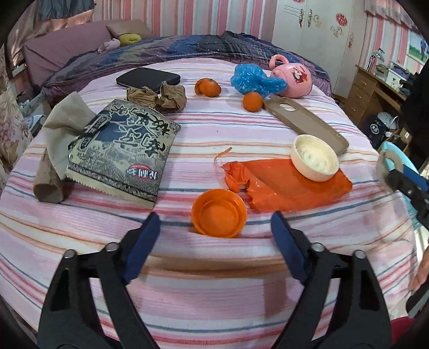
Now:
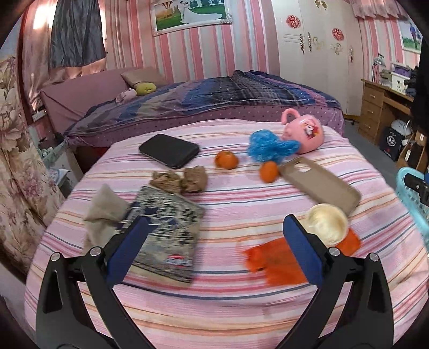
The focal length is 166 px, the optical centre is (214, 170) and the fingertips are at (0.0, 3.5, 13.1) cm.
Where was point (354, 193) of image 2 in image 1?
[342, 140]
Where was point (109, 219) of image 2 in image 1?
[72, 127]
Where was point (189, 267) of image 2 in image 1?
[155, 181]
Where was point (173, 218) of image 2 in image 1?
[143, 127]
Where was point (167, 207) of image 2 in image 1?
[138, 116]
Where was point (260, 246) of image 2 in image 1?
[241, 163]
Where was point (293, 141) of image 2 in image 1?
[280, 79]
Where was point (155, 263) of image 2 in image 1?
[114, 173]
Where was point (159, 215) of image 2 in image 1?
[128, 123]
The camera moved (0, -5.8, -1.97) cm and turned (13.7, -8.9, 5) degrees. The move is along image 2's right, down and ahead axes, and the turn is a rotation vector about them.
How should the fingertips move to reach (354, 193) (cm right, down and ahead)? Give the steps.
Match in image 1: (342, 140)
Lens distortion: too large to triangulate
Estimated depth ≈ 19.7 cm
Right of the camera ≈ 23.0 cm
Down from the camera ≈ 3.7 cm
Offset = (right, down, depth) − fingertips = (23.0, 3.7, 19.7) − (0.0, 3.5, 13.1) = (23.0, 0.2, 6.6) cm
Would the fingertips close on that exact spot? no
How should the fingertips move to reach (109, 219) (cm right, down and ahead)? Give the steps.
Match in image 1: (72, 127)
Lens distortion: too large to triangulate
Estimated depth ≈ 16.0 cm
Right of the camera ≈ -12.2 cm
Down from the camera ≈ 5.6 cm
Offset = (right, down, depth) − fingertips = (-12.2, 5.6, 16.0) − (0.0, 3.5, 13.1) = (-12.2, 2.1, 2.9) cm
Would the fingertips close on that exact spot? no
